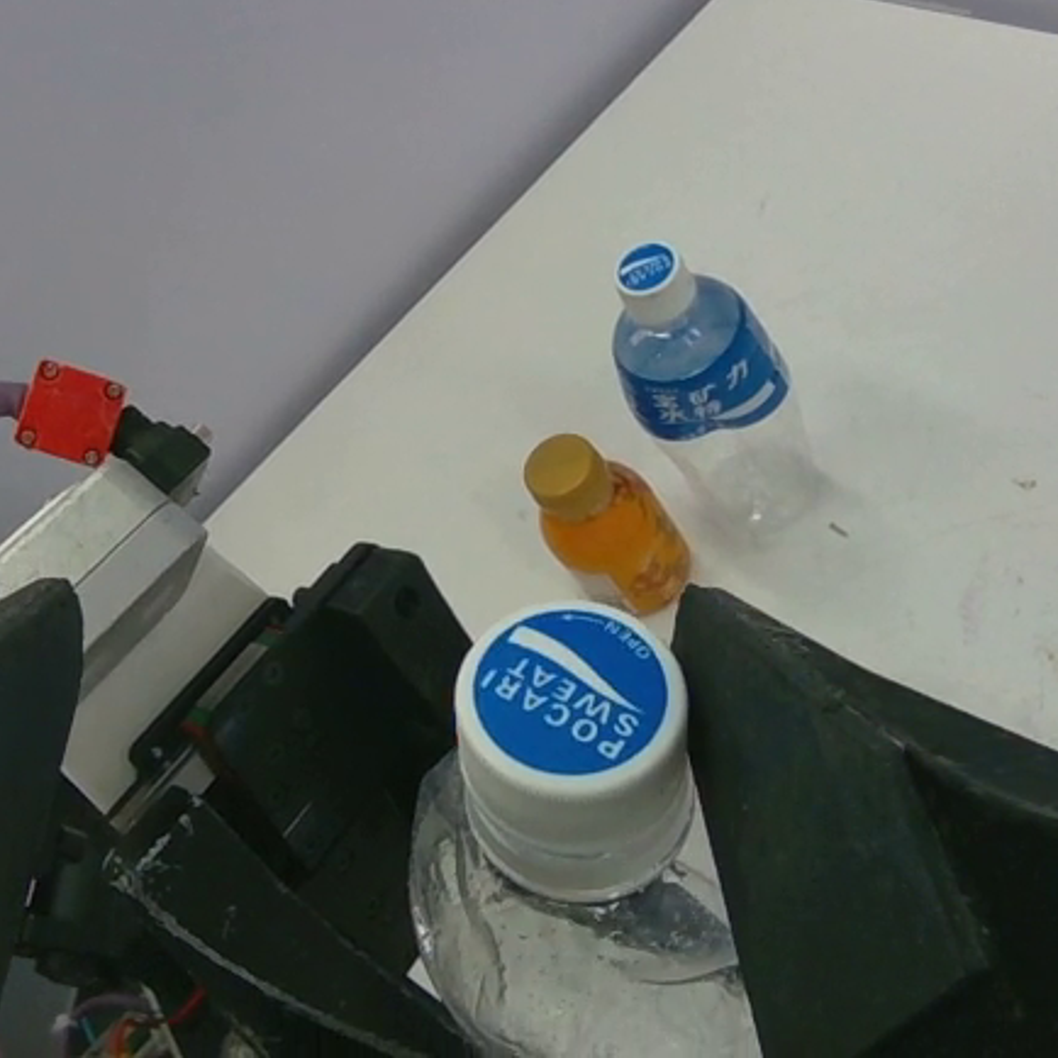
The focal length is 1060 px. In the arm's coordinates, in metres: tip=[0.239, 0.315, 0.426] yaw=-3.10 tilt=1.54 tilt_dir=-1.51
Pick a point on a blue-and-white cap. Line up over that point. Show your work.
Blue-and-white cap: pixel (571, 705)
Spot straight below the gripper: (891, 1048)
Offset right in the picture ≈ 0.024 m (measured parallel to the ground, though from here the point appears left of the landing spot)
Offset up in the picture ≈ -0.019 m (measured parallel to the ground, though from here the point appears above the landing spot)
Picture right, in the arm's axes = (cos(yaw), sin(yaw)) = (cos(-3.10), sin(-3.10)) = (-0.999, -0.042)
Picture up, in the arm's axes = (-sin(yaw), cos(yaw)) = (0.042, -0.999)
Move = offset right × picture right + offset up × picture up = 0.024 × (-0.999, -0.042) + (-0.019) × (0.042, -0.999) = (-0.025, 0.018) m
Target = tip + move = (0.239, 0.315) + (-0.025, 0.018) = (0.214, 0.333) m
Distance to move = √((-0.025)² + 0.018²) = 0.031 m
Lined up to begin with (within 0.02 m)? 0.031 ≥ 0.02, so no
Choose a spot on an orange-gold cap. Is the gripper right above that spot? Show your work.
Orange-gold cap: pixel (564, 466)
Spot straight below the gripper: (891, 1048)
Offset right in the picture ≈ -0.069 m
Offset up in the picture ≈ 0.253 m
Picture right, in the arm's axes = (cos(yaw), sin(yaw)) = (cos(-3.10), sin(-3.10)) = (-0.999, -0.042)
Picture up, in the arm's axes = (-sin(yaw), cos(yaw)) = (0.042, -0.999)
Move = offset right × picture right + offset up × picture up = -0.069 × (-0.999, -0.042) + 0.253 × (0.042, -0.999) = (0.080, -0.250) m
Target = tip + move = (0.239, 0.315) + (0.080, -0.250) = (0.319, 0.065) m
Distance to move = √(0.080² + (-0.250)²) = 0.262 m
Lined up (within 0.02 m)? 0.262 ≥ 0.02, so no
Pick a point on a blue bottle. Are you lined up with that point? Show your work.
Blue bottle: pixel (693, 349)
Spot straight below the gripper: (891, 1048)
Offset right in the picture ≈ 0.015 m (measured parallel to the ground, though from here the point appears left of the landing spot)
Offset up in the picture ≈ 0.255 m
Picture right, in the arm's axes = (cos(yaw), sin(yaw)) = (cos(-3.10), sin(-3.10)) = (-0.999, -0.042)
Picture up, in the arm's axes = (-sin(yaw), cos(yaw)) = (0.042, -0.999)
Move = offset right × picture right + offset up × picture up = 0.015 × (-0.999, -0.042) + 0.255 × (0.042, -0.999) = (-0.004, -0.255) m
Target = tip + move = (0.239, 0.315) + (-0.004, -0.255) = (0.235, 0.060) m
Distance to move = √((-0.004)² + (-0.255)²) = 0.255 m
Lined up (within 0.02 m)? 0.255 ≥ 0.02, so no
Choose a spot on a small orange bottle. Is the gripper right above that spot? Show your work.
Small orange bottle: pixel (613, 539)
Spot straight below the gripper: (891, 1048)
Offset right in the picture ≈ -0.061 m
Offset up in the picture ≈ 0.233 m
Picture right, in the arm's axes = (cos(yaw), sin(yaw)) = (cos(-3.10), sin(-3.10)) = (-0.999, -0.042)
Picture up, in the arm's axes = (-sin(yaw), cos(yaw)) = (0.042, -0.999)
Move = offset right × picture right + offset up × picture up = -0.061 × (-0.999, -0.042) + 0.233 × (0.042, -0.999) = (0.071, -0.230) m
Target = tip + move = (0.239, 0.315) + (0.071, -0.230) = (0.310, 0.085) m
Distance to move = √(0.071² + (-0.230)²) = 0.241 m
Lined up (within 0.02 m)? 0.241 ≥ 0.02, so no
